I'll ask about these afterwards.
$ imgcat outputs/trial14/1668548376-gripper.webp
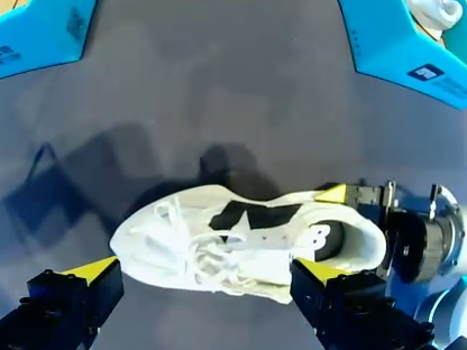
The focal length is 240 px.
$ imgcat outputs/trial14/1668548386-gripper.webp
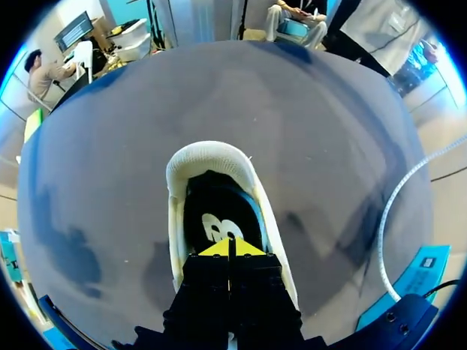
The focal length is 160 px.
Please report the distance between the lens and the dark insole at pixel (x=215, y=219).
106 mm.
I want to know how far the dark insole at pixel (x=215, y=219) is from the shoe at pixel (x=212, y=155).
50 mm.
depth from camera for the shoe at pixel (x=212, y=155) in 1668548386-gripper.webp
76 mm.
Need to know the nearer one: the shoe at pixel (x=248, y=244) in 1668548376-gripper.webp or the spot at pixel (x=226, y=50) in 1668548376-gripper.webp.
The shoe at pixel (x=248, y=244) in 1668548376-gripper.webp.
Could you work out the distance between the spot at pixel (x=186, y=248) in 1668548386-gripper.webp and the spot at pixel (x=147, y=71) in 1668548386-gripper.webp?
319 mm.
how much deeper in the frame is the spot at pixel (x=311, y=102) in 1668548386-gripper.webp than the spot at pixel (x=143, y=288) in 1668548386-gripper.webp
83 mm.
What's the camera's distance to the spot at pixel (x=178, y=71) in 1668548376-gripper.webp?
276 mm.
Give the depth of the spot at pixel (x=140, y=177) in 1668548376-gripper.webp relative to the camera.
274 mm.
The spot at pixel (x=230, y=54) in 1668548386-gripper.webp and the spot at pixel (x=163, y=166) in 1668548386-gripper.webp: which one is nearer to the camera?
The spot at pixel (x=163, y=166) in 1668548386-gripper.webp.
